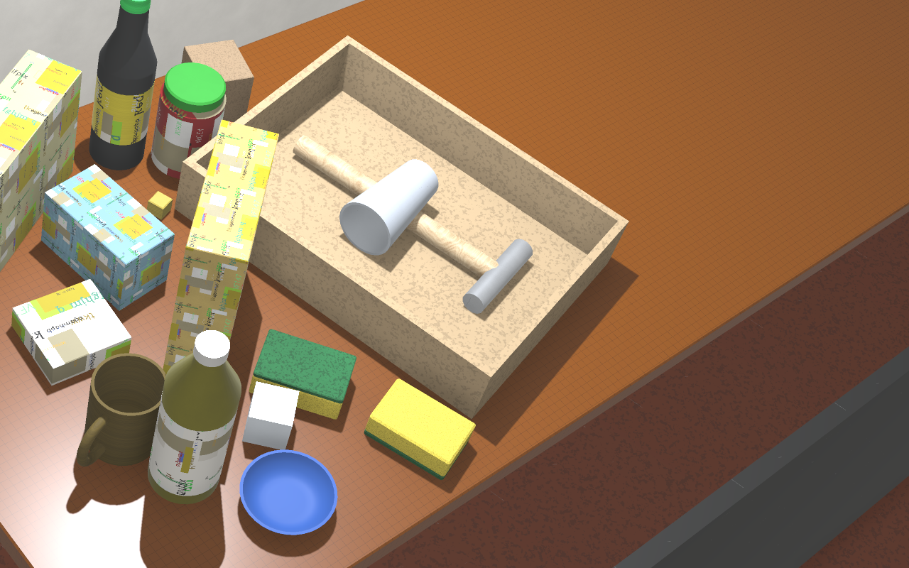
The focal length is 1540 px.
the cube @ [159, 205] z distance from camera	165 cm.
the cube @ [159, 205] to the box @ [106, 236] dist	13 cm.
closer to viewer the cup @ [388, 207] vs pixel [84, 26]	The cup @ [388, 207].
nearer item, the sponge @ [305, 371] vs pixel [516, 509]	The sponge @ [305, 371].
